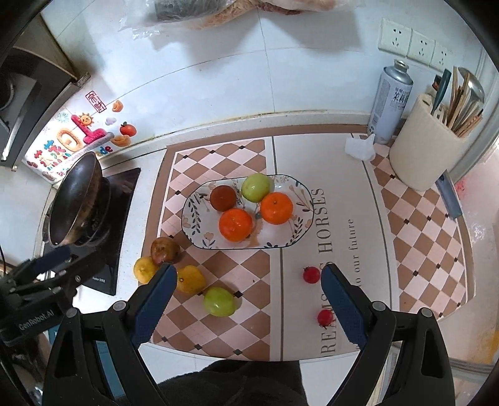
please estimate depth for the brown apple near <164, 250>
I'd estimate 14.2 inches.

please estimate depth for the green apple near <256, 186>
I'd estimate 14.7 inches.

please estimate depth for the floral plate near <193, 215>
I'd estimate 16.8 inches.

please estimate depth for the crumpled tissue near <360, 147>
I'd estimate 16.6 inches.

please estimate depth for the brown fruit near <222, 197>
I'd estimate 15.0 inches.

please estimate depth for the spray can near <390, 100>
I'd estimate 11.8 inches.

